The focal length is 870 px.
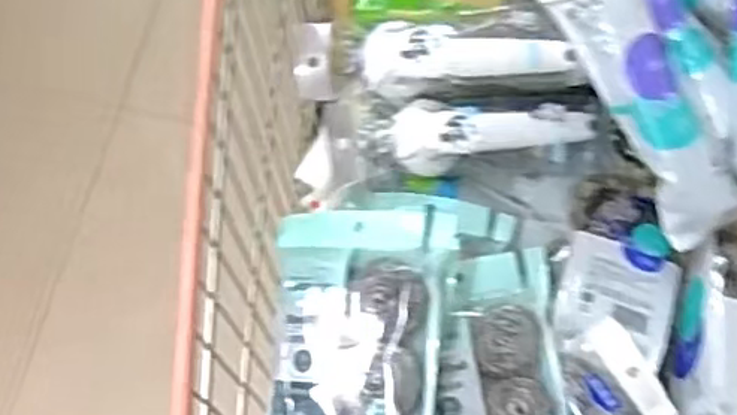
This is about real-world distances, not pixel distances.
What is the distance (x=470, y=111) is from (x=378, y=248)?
156 mm

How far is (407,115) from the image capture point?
766 millimetres

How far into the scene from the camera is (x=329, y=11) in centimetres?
92.8

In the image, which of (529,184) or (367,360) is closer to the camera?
(367,360)

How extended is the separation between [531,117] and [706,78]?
0.515ft

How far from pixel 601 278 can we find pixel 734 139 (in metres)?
0.167

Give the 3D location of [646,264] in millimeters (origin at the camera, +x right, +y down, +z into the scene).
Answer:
(259, 53, 790)

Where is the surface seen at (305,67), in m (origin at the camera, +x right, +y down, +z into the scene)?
(-0.055, -0.124, 0.787)

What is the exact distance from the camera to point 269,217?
71.8cm

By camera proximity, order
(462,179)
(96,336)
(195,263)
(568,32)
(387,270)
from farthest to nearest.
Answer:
(96,336)
(462,179)
(568,32)
(387,270)
(195,263)

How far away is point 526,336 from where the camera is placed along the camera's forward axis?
28.79 inches

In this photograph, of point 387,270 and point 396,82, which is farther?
point 396,82

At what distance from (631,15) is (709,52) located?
8.1cm

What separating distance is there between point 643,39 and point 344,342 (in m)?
0.354

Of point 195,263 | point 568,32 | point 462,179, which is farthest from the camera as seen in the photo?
point 462,179

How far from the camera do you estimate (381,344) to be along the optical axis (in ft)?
2.227

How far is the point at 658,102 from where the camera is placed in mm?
709

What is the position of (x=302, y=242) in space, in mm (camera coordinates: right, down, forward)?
(-53, 29, 719)

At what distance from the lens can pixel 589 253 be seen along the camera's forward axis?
0.788m

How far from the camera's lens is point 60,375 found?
1.356m

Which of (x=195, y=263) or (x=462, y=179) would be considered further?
(x=462, y=179)

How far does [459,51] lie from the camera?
29.10 inches
